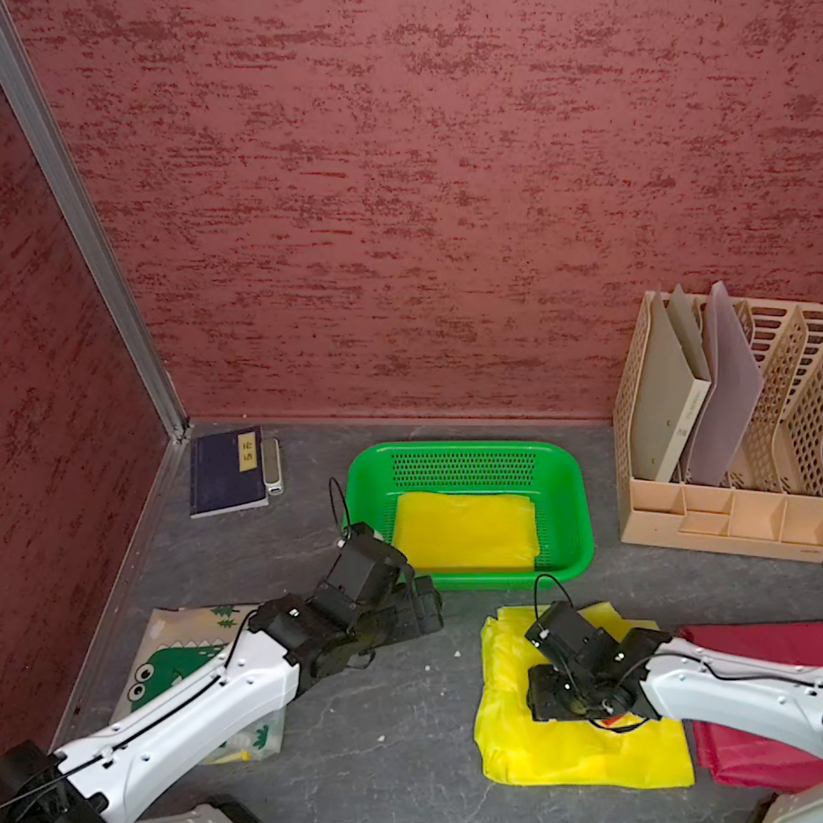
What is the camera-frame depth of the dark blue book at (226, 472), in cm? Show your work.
Real span ≈ 13.1 cm
Edge pixels: (189, 479), (262, 465)
Span in the image = √((262 - 189)² + (479 - 465)²) = 74 px
Focal length ≈ 640 px
Distance from the camera = focal length · real span / span in the image = 640 · 13.1 / 74 = 113.3 cm
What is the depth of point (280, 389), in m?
1.216
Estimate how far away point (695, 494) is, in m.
1.025
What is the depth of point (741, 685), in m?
0.533
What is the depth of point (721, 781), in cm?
81.2
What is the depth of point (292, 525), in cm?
107.7
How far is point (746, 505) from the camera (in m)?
1.018
